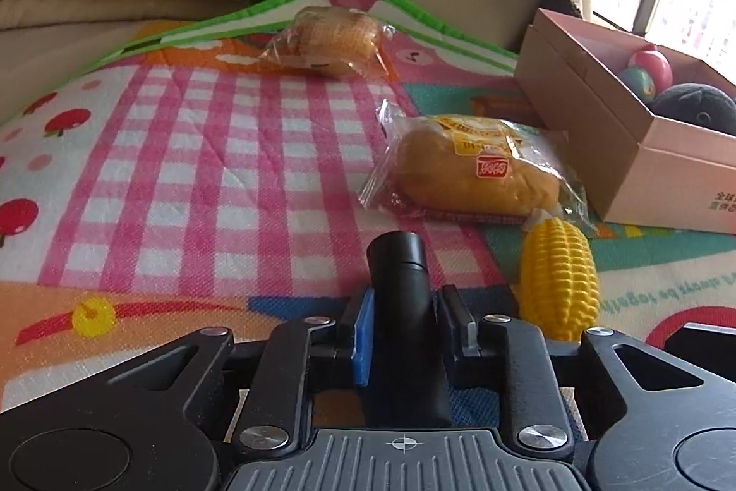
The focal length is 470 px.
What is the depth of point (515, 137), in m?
0.228
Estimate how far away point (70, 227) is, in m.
0.165
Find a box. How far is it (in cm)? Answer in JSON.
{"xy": [648, 169], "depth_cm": 22.8}
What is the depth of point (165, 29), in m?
0.375
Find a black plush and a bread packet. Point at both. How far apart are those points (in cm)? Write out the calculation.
Black plush: at (697, 103), depth ≈ 28.1 cm
Bread packet: at (448, 166), depth ≈ 20.8 cm
Offset in the image plane ≈ 19.1 cm
Depth offset = 28.1 - 20.8 = 7.3 cm
Straight-line distance = sqrt(offset in the image plane^2 + depth offset^2) = sqrt(19.1^2 + 7.3^2) = 20.4 cm
